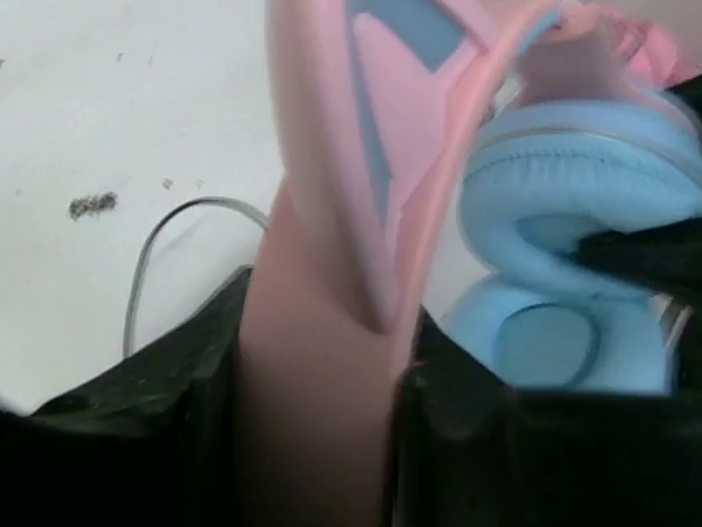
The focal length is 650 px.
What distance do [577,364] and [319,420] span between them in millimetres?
146

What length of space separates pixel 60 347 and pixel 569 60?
0.314 m

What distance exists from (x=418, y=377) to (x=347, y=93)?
4.2 centimetres

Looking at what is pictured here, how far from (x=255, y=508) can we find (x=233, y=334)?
0.027 metres

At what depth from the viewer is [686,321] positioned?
59.2 cm

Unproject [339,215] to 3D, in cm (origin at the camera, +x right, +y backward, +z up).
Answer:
(-0.2, -9.6, 0.7)

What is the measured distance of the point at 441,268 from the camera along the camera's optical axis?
0.499m

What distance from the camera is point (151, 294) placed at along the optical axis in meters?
0.400

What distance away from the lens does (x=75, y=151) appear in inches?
15.96

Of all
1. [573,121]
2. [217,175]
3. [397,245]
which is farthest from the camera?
[217,175]

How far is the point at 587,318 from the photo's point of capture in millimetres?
228

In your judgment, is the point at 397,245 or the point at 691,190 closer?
the point at 397,245

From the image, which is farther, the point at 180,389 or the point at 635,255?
the point at 635,255

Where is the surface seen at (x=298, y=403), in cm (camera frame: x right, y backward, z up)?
(-0.8, -10.0, -2.1)

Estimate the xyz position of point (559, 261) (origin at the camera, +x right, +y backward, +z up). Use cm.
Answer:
(6.9, -21.4, 0.1)

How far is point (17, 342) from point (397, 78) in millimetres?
326

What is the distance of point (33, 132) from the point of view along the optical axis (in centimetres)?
39.8

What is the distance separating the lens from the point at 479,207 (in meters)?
0.203

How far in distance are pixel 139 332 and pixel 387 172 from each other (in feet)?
1.050

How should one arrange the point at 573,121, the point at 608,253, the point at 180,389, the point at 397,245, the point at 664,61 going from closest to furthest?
the point at 180,389 < the point at 397,245 < the point at 573,121 < the point at 608,253 < the point at 664,61

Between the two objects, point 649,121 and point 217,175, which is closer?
point 649,121

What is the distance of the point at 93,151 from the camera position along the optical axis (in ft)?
1.345

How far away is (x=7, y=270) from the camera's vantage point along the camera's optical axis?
0.369 meters
